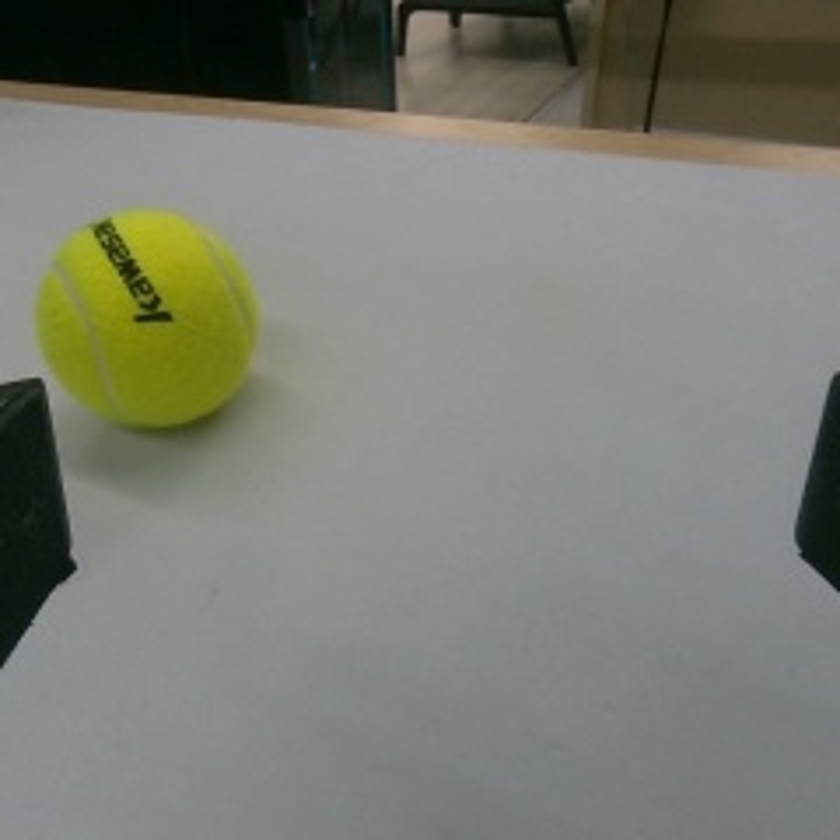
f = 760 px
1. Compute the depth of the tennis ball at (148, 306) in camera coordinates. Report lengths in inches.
Roughly 8.2 in from the viewpoint.
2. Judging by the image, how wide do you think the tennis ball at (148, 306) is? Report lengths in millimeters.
Somewhere near 63 mm.
